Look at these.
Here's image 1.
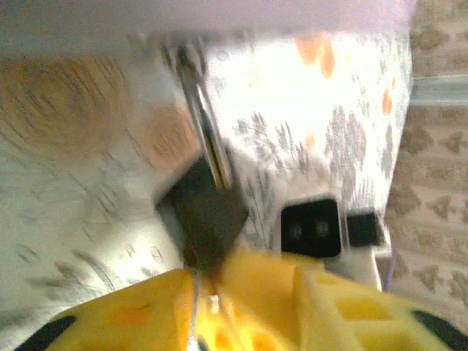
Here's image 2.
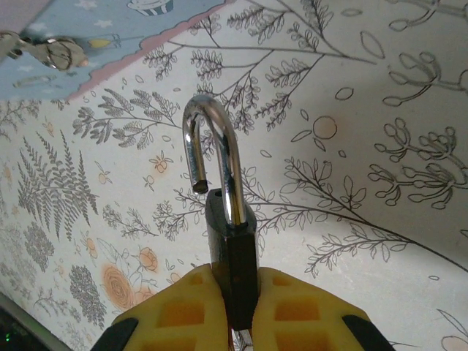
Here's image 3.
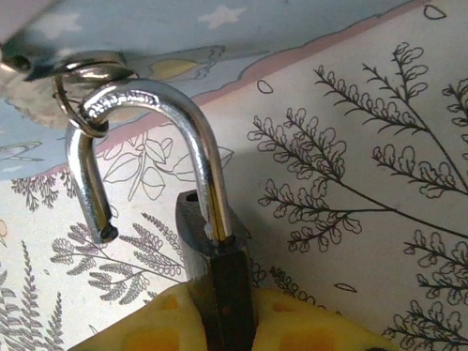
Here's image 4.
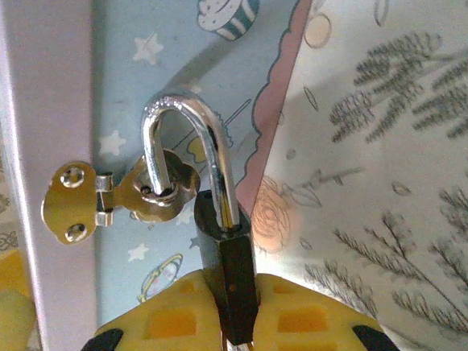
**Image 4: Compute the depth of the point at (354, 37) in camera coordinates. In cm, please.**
8.1 cm

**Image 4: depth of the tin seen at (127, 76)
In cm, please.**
7.2 cm

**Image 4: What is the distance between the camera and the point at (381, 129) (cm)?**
7.9 cm

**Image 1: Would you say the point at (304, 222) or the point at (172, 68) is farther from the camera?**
the point at (304, 222)

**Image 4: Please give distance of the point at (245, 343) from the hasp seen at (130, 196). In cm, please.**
4.8 cm

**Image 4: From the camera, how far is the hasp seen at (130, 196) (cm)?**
8.4 cm

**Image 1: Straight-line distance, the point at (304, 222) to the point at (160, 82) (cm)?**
13.0 cm

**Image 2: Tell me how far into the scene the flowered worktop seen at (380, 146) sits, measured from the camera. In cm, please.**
9.9 cm

